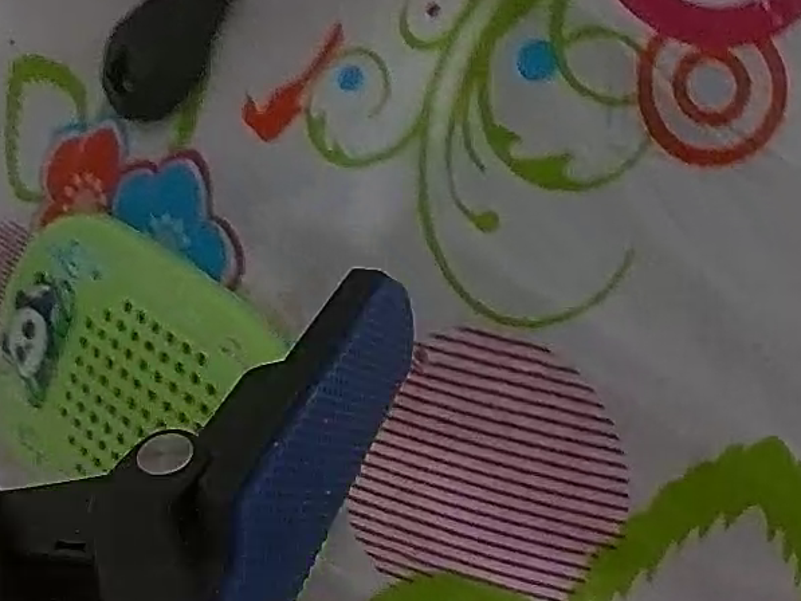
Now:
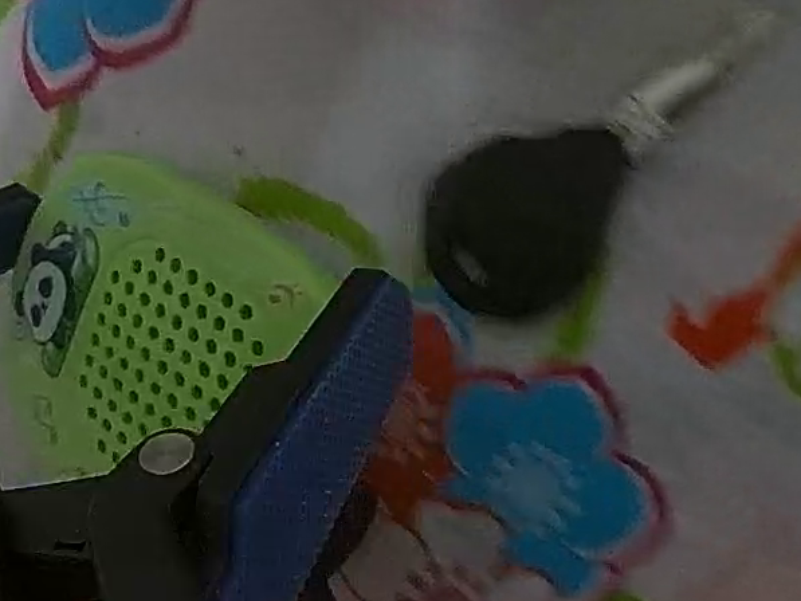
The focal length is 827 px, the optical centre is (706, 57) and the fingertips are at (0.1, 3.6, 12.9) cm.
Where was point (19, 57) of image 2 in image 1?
out of view
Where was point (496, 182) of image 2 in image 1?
[143, 24]
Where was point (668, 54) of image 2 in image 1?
out of view
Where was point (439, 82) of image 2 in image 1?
out of view
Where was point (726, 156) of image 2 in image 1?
out of view
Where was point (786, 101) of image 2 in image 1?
out of view
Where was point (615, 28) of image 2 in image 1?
out of view
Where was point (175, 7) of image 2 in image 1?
out of view
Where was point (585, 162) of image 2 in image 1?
[198, 5]
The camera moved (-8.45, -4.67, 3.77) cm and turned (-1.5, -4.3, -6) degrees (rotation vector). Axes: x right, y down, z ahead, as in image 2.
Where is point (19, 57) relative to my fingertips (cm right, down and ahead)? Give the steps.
Same point in image 1: out of view, so can't triangulate
Depth ≈ 15.6 cm
Right of the camera ≈ -17.4 cm
Down from the camera ≈ 0.0 cm
From the fingertips = (right, down, depth) - fingertips = (-17.4, 0.0, 15.6) - (0.1, 3.6, 12.9) = (-17.5, -3.6, 2.7) cm
Would closing now pinch that exact spot? no
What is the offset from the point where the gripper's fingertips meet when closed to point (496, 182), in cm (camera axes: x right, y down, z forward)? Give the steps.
Same point in image 1: (143, 24)
Lens distortion: too large to triangulate
Depth ≈ 13.9 cm
Right of the camera ≈ -3.7 cm
Down from the camera ≈ 2.2 cm
From the fingertips = (right, down, depth) - fingertips = (-3.7, 2.2, 13.9) - (0.1, 3.6, 12.9) = (-3.8, -1.4, 1.0) cm
Would closing now pinch that exact spot? maybe
